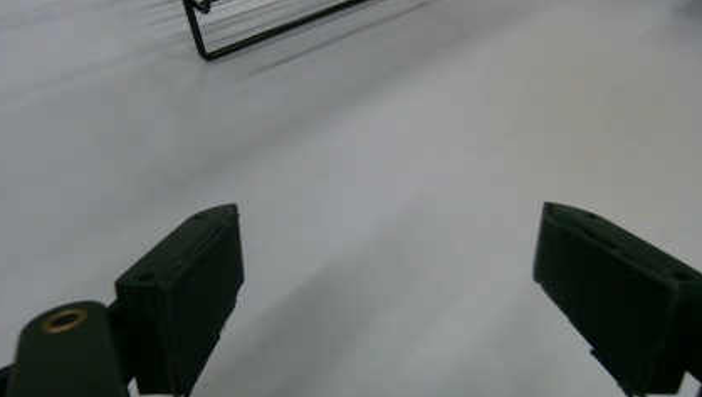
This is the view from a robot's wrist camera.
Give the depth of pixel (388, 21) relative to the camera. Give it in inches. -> 10.1 inches
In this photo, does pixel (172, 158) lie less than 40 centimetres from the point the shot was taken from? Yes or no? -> Yes
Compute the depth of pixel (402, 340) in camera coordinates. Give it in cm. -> 13.6 centimetres
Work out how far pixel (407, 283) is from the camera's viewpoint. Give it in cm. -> 14.9 centimetres
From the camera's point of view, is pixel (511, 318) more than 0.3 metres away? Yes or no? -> No
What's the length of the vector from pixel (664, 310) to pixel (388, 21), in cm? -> 24.3 centimetres
